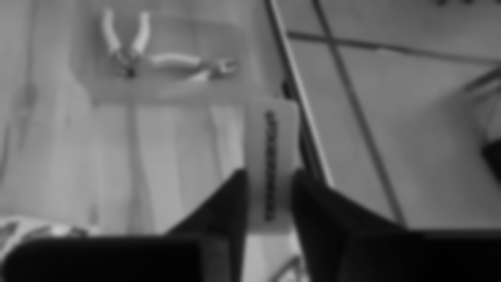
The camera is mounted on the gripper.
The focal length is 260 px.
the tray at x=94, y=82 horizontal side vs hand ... left
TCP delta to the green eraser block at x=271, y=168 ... 2 mm left, 10 mm up and 6 mm back
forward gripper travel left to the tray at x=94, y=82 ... 178 mm
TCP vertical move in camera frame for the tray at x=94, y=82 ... up
